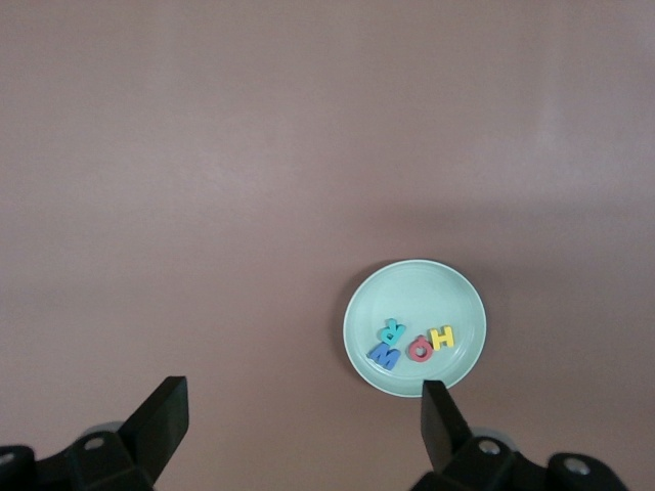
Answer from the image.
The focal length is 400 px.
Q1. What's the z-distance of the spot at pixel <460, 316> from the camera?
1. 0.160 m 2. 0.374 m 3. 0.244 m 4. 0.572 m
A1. 4. 0.572 m

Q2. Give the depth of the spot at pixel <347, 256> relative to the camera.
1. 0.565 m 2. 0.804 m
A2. 1. 0.565 m

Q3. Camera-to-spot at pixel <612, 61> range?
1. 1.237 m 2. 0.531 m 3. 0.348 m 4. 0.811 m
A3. 2. 0.531 m

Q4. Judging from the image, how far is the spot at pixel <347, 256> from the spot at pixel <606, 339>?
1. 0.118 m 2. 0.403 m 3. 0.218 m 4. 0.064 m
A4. 2. 0.403 m

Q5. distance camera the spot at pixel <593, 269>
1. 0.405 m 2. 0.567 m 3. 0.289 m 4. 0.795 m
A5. 2. 0.567 m

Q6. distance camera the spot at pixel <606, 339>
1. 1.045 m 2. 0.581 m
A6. 2. 0.581 m

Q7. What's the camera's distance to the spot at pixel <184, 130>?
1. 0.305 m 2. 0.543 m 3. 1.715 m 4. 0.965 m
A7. 2. 0.543 m

